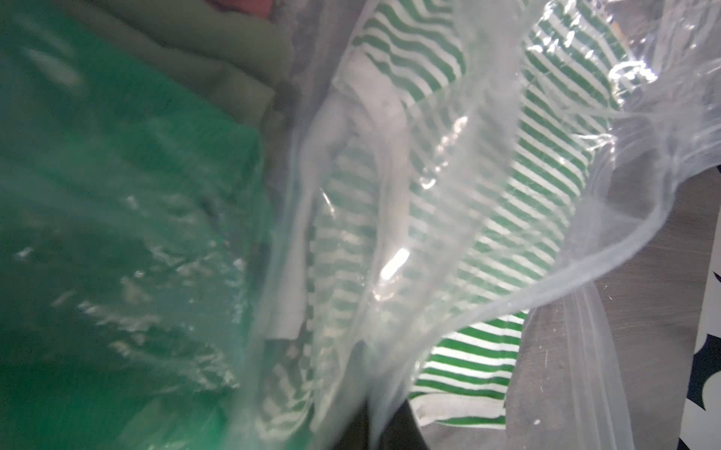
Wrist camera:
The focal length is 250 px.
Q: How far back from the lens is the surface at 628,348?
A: Close to 11.6in.
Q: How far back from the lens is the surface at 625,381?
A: Close to 11.7in.
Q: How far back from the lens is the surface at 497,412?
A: Close to 7.7in.
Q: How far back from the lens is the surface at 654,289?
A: Close to 12.3in.
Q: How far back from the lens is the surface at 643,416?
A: Close to 12.9in.
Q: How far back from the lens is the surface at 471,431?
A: Close to 7.5in.
